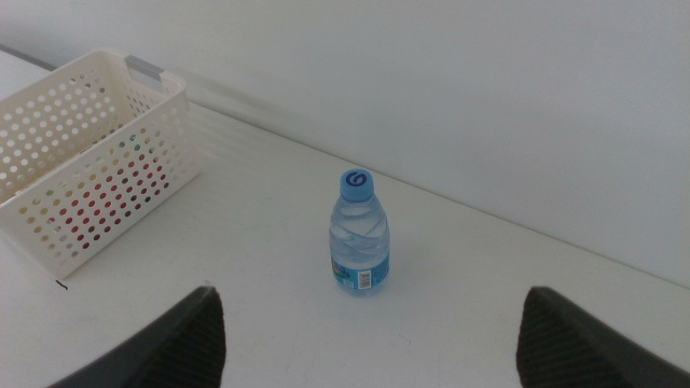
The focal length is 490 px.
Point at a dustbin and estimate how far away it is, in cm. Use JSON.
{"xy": [92, 152], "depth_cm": 52.3}
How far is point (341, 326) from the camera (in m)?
0.531
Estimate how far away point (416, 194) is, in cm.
66.7
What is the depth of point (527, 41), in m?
0.463
